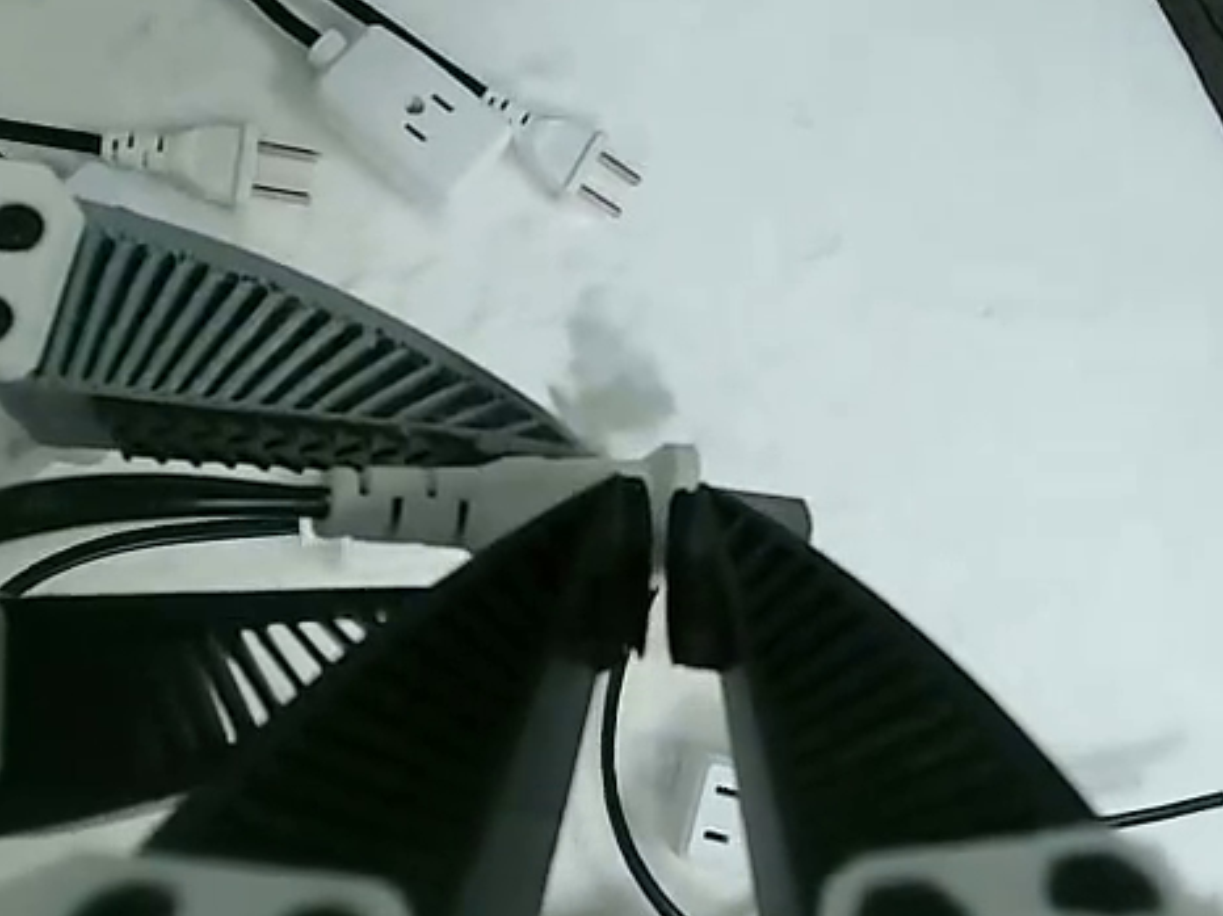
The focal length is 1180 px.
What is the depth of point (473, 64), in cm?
34.6
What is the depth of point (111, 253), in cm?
11.8
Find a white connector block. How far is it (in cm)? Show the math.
Pixel: (400, 108)
Endpoints: (320, 43), (468, 169)
Size in pixels = √((468 - 320)² + (169 - 43)²) = 194 px
Physical size ≈ 5.2 cm
Distance = focal length · physical size / size in pixels = 1180 · 5.2 / 194 = 31.6 cm
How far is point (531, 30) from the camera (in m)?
0.354
